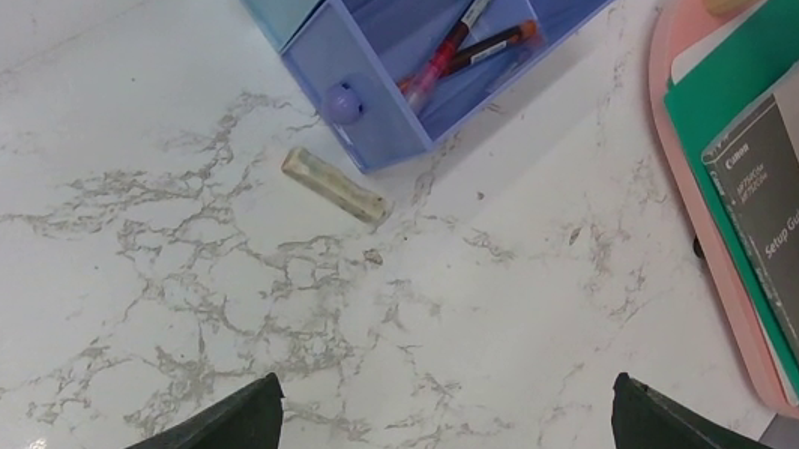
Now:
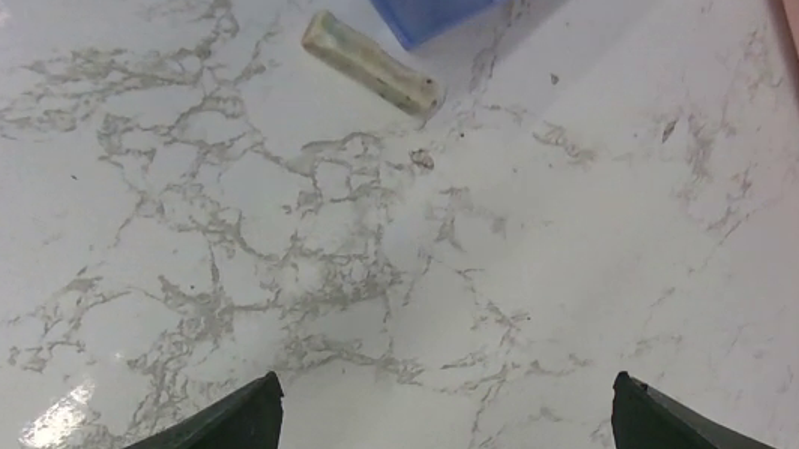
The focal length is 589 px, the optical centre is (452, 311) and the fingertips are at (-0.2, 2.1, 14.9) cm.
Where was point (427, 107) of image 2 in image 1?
[378, 217]
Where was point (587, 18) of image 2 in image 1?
[506, 150]
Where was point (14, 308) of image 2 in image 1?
[36, 370]
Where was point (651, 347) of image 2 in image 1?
[565, 413]
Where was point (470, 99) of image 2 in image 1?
[413, 211]
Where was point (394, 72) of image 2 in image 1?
[352, 192]
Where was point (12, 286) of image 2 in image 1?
[37, 352]
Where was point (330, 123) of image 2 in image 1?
[300, 228]
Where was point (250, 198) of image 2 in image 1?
[233, 286]
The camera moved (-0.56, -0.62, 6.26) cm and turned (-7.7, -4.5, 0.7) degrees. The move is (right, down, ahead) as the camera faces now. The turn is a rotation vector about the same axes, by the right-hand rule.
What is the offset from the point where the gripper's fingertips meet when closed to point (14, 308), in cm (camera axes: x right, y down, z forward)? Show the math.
In image 1: (36, 370)
Lens distortion: small
Without the rotation = (36, 370) rotated by (7.7, 4.5, -0.7) degrees = (104, 294)
Disparity in x = 104 - 14 = 90 px
Pixels from centre = 104 - 452 = -348 px
Depth = (focal length * move right - pixels from centre * move ahead) / disparity = (589 * (-0.56) - (-348) * 6.26) / 90 = (-329.84 - (-2178.48)) / 90 = 1848.64 / 90 = 20.5 cm
Right of the camera ≈ -15.4 cm
Down from the camera ≈ -0.1 cm
From the fingertips = (right, down, depth) - fingertips = (-15.4, -0.1, 20.5) - (-0.2, 2.1, 14.9) = (-15.2, -2.2, 5.6) cm
If I closed now, would that point be between the fingertips? no
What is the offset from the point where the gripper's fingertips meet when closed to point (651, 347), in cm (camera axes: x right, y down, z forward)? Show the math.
In image 1: (565, 413)
Lens distortion: small
Without the rotation = (565, 413) rotated by (7.7, 4.5, -0.7) degrees = (613, 332)
Disparity in x = 613 - 651 = -38 px
Pixels from centre = 613 - 452 = 161 px
Depth = (focal length * move right - pixels from centre * move ahead) / disparity = (589 * (-0.56) - 161 * 6.26) / (-38) = (-329.84 - 1007.86) / (-38) = -1337.7 / (-38) = 35.2 cm
Right of the camera = (x - centre x) * depth / focal length = (651 - 452) * 35.2 / 589 = 11.9 cm
Down from the camera = (y - centre y) * depth / focal length = (347 - 311) * 35.2 / 589 = 2.2 cm
From the fingertips = (right, down, depth) - fingertips = (11.9, 2.2, 35.2) - (-0.2, 2.1, 14.9) = (12.1, 0.1, 20.3) cm
If I closed now, would that point be between the fingertips? no
